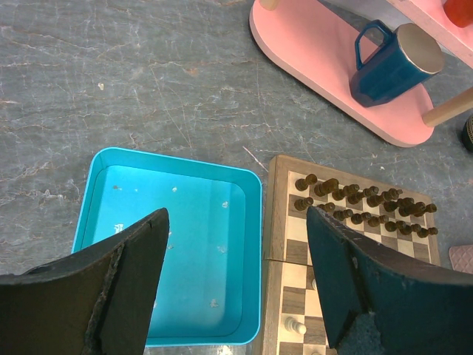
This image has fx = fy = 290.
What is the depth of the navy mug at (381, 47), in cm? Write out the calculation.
Real size ≈ 11.1 cm
Edges: (367, 23), (407, 90)
Apparent size = √((407 − 367)² + (90 − 23)²) = 78 px
Distance from the camera = focal length × real size / apparent size = 290 × 11.1 / 78 = 41.3 cm
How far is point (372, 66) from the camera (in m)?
0.429
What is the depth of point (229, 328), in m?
0.328
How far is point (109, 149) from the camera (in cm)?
29.2
